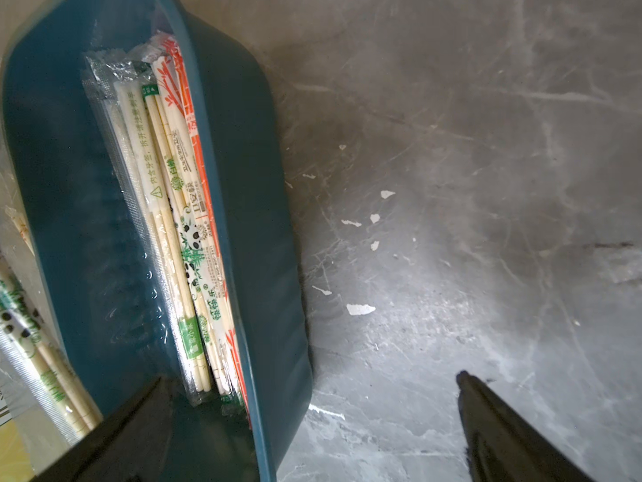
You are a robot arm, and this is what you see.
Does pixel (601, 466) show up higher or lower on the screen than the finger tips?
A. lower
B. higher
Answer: A
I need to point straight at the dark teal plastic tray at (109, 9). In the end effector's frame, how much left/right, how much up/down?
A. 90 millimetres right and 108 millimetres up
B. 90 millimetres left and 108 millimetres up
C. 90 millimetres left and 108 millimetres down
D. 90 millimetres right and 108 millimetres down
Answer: B
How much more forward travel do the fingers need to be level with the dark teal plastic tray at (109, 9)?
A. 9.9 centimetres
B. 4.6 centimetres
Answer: A
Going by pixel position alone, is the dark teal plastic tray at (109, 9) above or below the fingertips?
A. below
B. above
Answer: B
